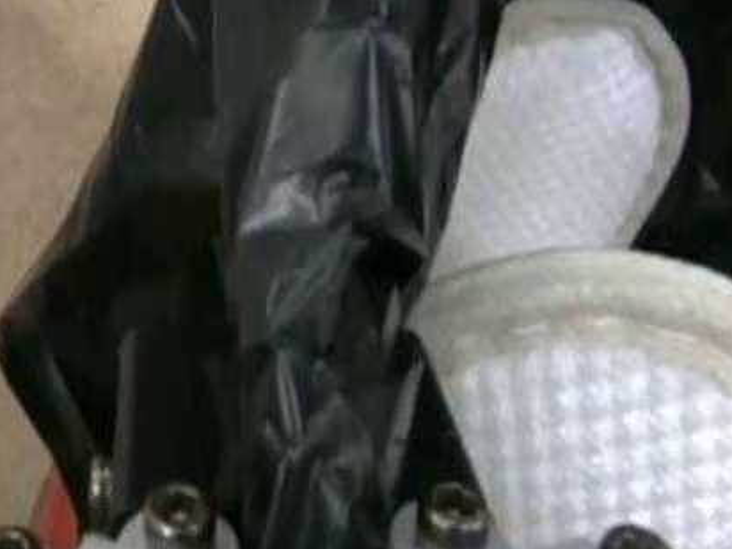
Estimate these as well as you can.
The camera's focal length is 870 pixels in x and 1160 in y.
Of the spot at (590, 80) and the spot at (196, 372), the one in front from the camera's view is the spot at (196, 372).
The scene depth at the spot at (633, 132) is 187 millimeters.
The camera sees the spot at (555, 146) at a depth of 179 millimeters.
Seen from the camera, the spot at (54, 100) lies at a depth of 731 millimeters.
As the crow flies, the spot at (196, 372) to the spot at (54, 100) is 683 millimeters.
The estimated depth of the spot at (626, 48) from the camera is 182 millimeters.
